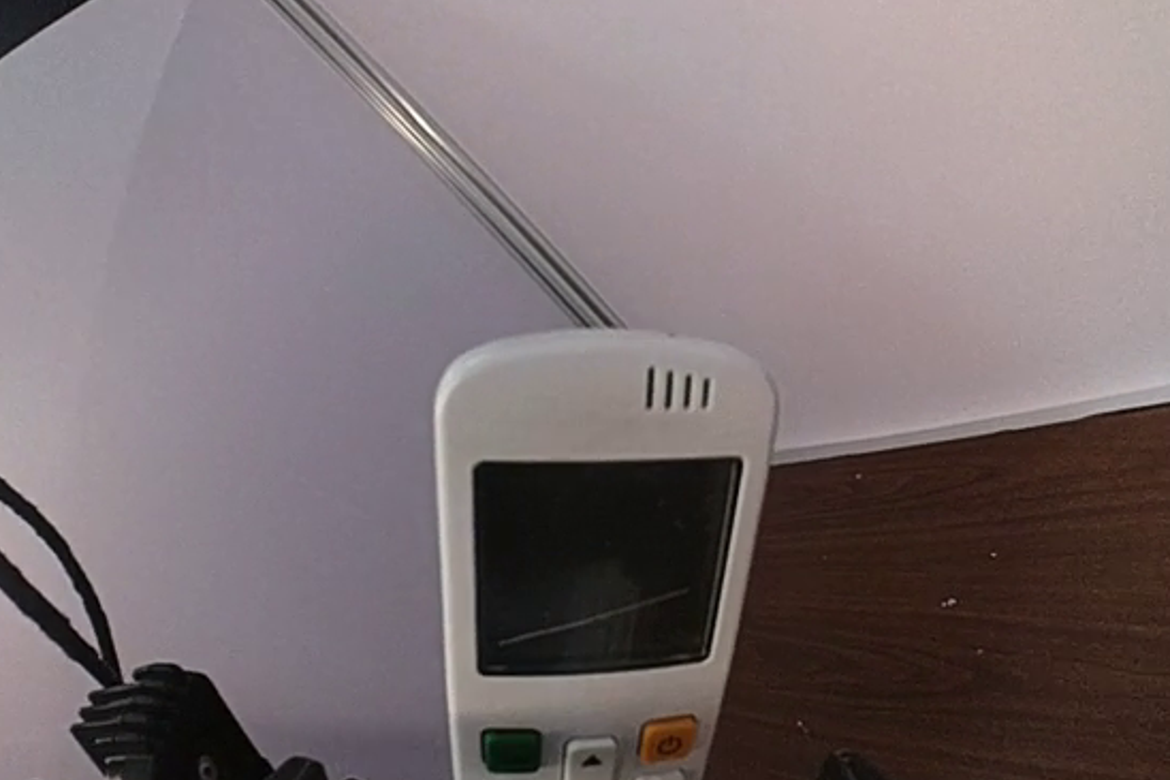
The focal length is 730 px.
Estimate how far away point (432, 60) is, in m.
0.712
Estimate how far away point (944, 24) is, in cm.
38.3
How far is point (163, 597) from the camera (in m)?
0.588
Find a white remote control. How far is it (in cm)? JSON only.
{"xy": [605, 451], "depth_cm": 8.9}
